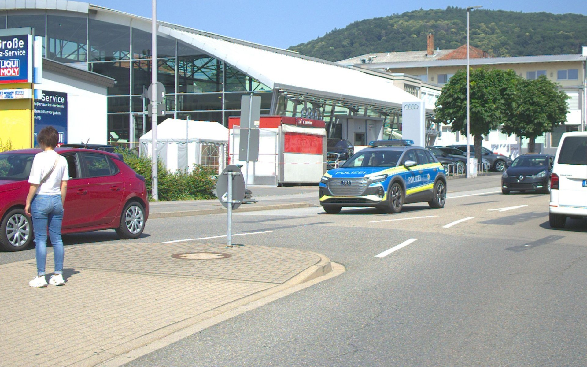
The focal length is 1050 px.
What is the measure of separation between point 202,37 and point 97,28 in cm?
747

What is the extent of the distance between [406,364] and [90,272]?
553 centimetres

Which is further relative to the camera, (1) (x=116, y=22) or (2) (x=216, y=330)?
(1) (x=116, y=22)

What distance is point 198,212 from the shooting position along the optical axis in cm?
2421

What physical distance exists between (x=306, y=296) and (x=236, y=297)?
77 centimetres

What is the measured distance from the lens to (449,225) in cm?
2073

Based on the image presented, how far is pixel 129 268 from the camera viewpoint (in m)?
12.3

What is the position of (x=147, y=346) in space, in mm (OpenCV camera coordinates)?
(-1124, 1288, 8178)

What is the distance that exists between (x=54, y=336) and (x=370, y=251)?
24.5ft

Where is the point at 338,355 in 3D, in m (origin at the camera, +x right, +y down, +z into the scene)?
(0.36, 1.33, 7.99)

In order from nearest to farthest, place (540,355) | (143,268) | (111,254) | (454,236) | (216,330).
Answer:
1. (540,355)
2. (216,330)
3. (143,268)
4. (111,254)
5. (454,236)

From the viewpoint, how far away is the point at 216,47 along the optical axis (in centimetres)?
5570

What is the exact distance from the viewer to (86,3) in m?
59.5

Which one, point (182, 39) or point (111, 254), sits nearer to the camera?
point (111, 254)

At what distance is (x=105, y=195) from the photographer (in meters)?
15.6

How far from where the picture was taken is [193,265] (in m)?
12.4

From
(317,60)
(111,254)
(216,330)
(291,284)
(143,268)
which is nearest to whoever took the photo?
(216,330)

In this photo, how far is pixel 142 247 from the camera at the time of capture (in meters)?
14.0

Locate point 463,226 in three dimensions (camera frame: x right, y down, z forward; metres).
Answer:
(3.42, 0.91, 20.81)

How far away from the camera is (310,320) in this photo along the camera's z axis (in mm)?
9568

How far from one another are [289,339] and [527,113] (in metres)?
66.8

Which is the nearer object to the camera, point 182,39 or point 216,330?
point 216,330

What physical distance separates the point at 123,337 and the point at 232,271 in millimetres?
3725
